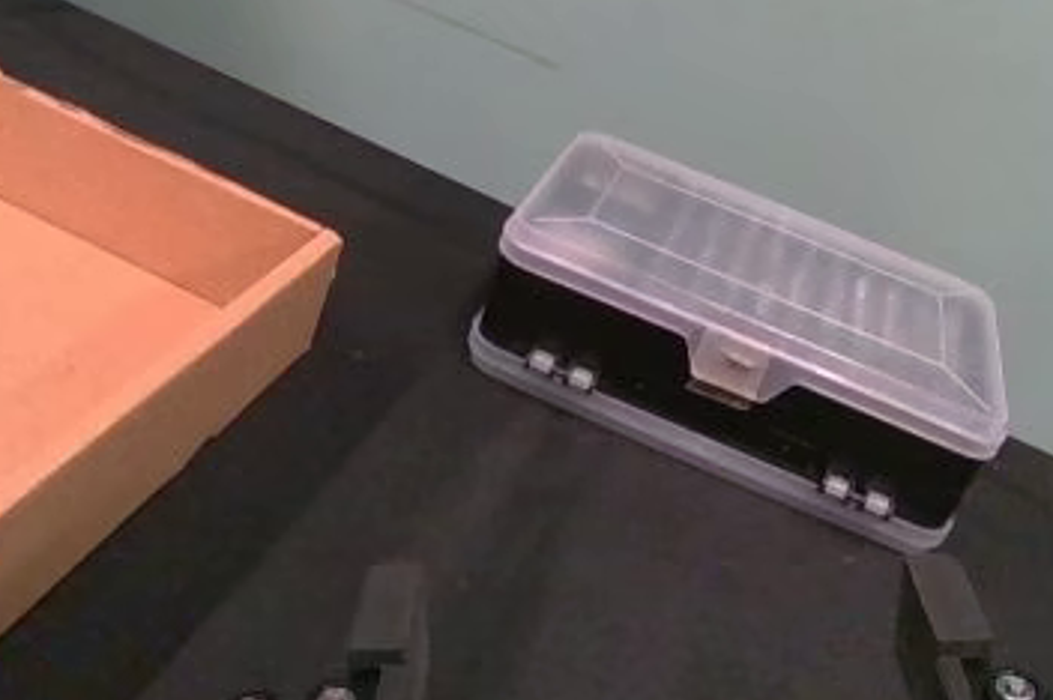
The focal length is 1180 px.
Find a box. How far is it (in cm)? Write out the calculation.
Position in the image: (668, 303)
Edges: (503, 238), (1000, 444)
Size in pixels = sqrt((1000 - 503)^2 + (444 - 238)^2) = 538 px
Actual size ≈ 15.0 cm
Distance from the camera = focal length * actual size / size in pixels = 1180 * 15.0 / 538 = 32.9 cm
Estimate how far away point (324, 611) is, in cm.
26.3
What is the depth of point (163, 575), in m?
0.258
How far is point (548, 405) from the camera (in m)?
0.353
